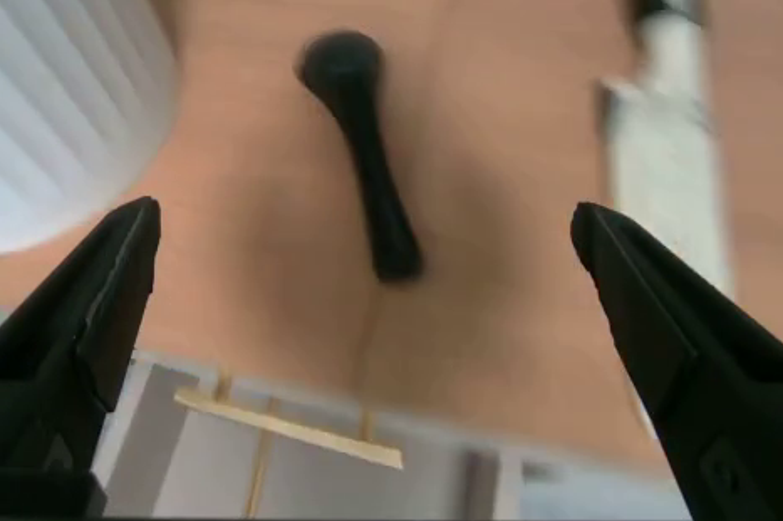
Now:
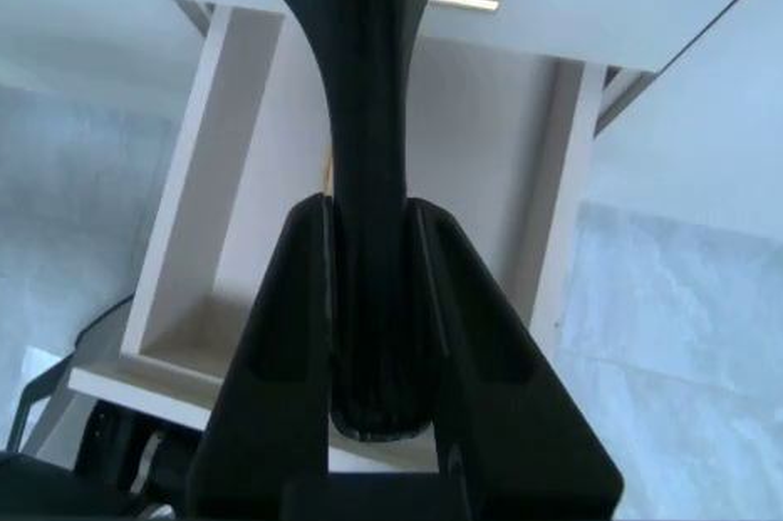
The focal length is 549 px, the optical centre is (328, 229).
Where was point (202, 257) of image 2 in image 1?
out of view
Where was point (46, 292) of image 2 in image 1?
out of view
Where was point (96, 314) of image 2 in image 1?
out of view
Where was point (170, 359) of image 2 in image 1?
out of view
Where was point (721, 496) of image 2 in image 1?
out of view
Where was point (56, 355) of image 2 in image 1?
out of view
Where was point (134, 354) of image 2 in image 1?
out of view
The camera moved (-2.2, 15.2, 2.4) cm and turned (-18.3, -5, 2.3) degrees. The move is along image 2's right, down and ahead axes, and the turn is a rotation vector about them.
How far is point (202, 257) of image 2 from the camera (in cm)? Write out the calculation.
In image 1: out of view, so can't triangulate
Estimated depth ≈ 57.9 cm
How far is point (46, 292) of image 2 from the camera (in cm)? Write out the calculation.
In image 1: out of view, so can't triangulate
Estimated depth ≈ 111.0 cm
